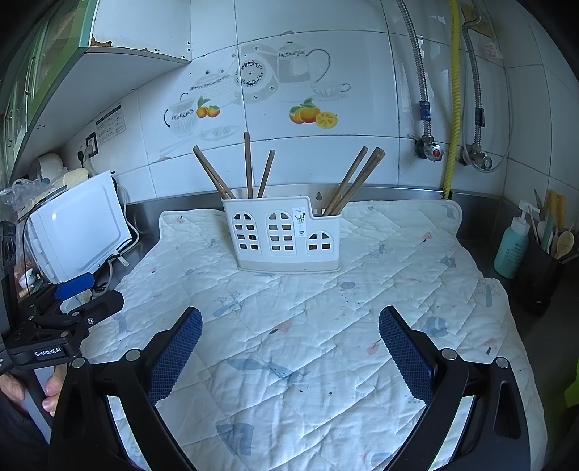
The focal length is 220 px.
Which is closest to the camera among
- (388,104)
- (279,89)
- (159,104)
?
(388,104)

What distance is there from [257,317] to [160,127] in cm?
53.9

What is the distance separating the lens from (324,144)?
435 mm

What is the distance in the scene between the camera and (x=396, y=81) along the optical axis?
12.80 inches

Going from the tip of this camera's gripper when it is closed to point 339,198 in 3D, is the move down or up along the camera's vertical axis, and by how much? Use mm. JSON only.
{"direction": "up", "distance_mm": 114}

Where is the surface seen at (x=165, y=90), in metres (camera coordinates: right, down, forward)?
(-0.321, -0.404, 0.407)

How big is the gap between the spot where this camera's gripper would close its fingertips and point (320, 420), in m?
0.150

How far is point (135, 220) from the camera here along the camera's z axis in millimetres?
625

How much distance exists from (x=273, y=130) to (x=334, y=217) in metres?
0.252

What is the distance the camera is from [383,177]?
443 millimetres

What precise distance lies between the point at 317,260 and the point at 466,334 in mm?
273

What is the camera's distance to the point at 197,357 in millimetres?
253

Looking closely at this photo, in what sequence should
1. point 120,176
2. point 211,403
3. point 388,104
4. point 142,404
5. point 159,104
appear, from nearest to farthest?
point 142,404 < point 211,403 < point 388,104 < point 159,104 < point 120,176

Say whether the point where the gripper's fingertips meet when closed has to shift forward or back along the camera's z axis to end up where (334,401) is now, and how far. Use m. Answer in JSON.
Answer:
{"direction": "forward", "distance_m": 0.061}

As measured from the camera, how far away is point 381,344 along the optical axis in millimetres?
245

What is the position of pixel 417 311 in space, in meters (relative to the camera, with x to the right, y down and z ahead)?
(0.189, 0.095, 0.279)

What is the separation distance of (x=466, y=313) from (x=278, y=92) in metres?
0.534

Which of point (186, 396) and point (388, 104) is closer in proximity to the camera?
point (186, 396)

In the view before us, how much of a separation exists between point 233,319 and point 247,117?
0.411m

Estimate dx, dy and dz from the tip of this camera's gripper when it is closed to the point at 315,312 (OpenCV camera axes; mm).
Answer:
(37, 58, 180)

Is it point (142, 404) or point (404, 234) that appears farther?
point (404, 234)

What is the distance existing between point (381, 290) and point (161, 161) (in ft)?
2.028

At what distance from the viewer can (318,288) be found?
0.355m

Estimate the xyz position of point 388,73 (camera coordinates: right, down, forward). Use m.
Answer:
(0.205, -0.355, 0.320)

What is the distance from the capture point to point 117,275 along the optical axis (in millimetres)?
443

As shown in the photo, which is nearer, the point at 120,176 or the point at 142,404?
the point at 142,404

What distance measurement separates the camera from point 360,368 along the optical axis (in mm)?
222
